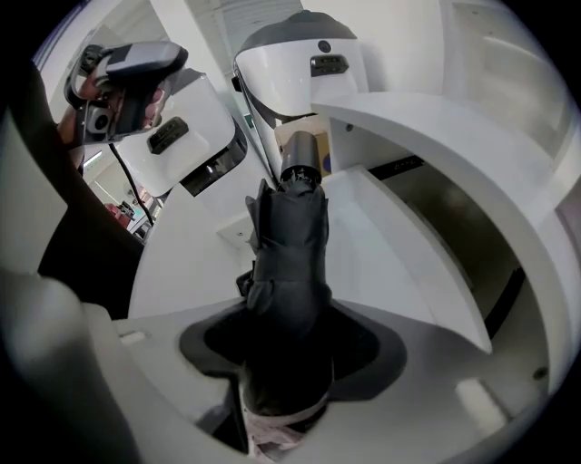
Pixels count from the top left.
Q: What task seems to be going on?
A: A gripper seems to be picking up or placing a folded black umbrella.
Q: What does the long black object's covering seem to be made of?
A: Dark fabric
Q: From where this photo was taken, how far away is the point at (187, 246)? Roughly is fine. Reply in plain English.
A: 7 inches or so.
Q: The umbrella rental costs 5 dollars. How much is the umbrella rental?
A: 5 dollars
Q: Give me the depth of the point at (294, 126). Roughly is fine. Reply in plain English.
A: I'd estimate 13 inches.
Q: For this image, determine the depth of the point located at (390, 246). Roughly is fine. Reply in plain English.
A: 8 inches or so.
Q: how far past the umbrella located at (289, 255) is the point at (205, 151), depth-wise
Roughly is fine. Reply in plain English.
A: 14 inches, approximately.
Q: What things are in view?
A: A folded black umbrella, white curved surfaces, white machines with dark tops, and a handheld device at the upper left.
